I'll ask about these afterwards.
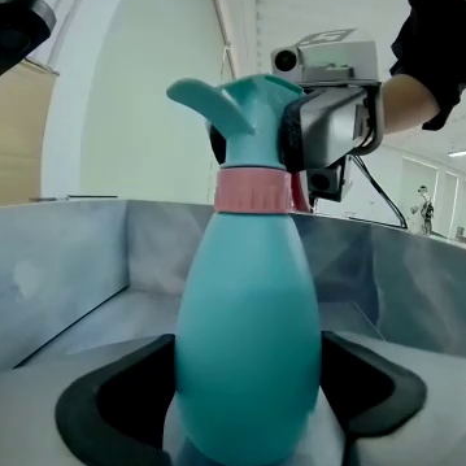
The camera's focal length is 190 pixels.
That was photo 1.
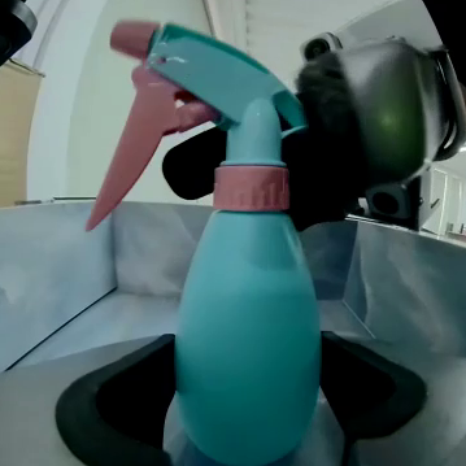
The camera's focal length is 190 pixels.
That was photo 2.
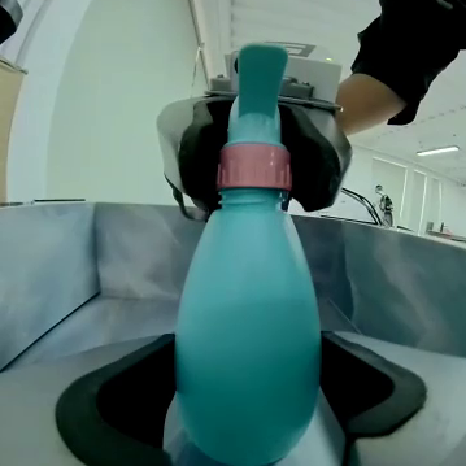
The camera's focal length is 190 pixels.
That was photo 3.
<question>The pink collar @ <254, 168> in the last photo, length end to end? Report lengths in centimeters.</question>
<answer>2.6</answer>
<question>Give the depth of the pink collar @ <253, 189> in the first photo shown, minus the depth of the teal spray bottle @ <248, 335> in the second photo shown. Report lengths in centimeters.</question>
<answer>2.3</answer>
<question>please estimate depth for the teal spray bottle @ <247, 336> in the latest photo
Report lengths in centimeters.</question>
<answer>6.1</answer>
